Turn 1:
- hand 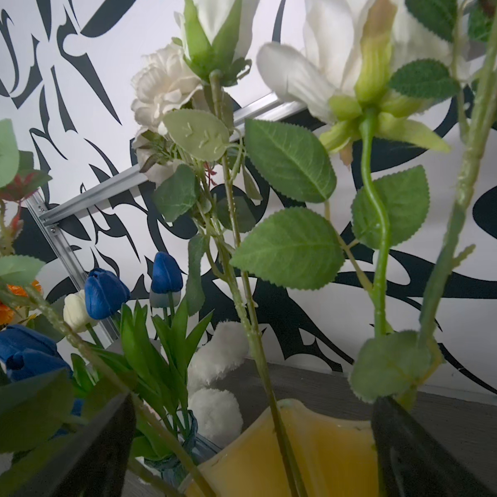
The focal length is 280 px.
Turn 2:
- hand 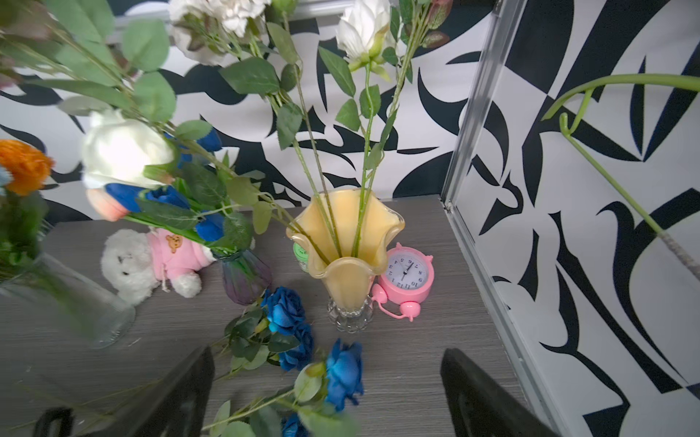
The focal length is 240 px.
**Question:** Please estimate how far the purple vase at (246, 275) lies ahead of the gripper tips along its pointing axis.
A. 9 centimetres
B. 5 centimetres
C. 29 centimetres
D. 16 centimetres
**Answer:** C.

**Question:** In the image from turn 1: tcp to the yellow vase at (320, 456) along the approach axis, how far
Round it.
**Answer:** 3 centimetres

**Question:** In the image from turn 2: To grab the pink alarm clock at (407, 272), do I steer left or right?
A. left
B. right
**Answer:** B.

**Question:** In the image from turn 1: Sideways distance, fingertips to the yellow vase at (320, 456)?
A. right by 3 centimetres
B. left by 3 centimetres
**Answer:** A.

